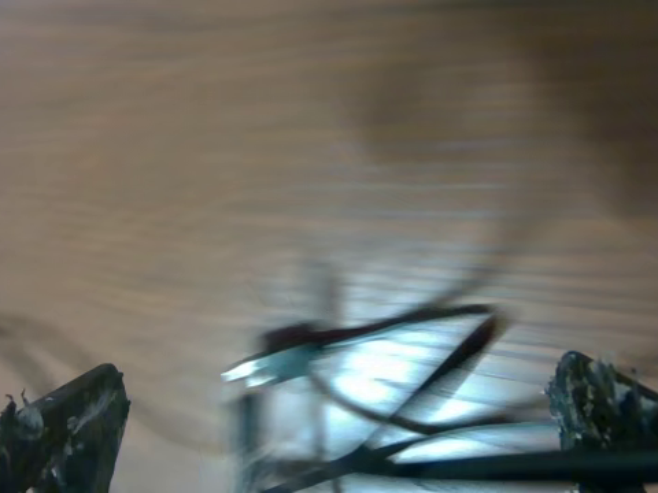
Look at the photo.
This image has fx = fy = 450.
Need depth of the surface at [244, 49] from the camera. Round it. 7 in.
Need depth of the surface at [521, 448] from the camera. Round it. 6 in.
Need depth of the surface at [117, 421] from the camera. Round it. 4 in.
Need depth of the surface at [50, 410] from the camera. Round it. 3 in.
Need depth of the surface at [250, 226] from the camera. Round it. 7 in.
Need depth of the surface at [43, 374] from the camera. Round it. 10 in.
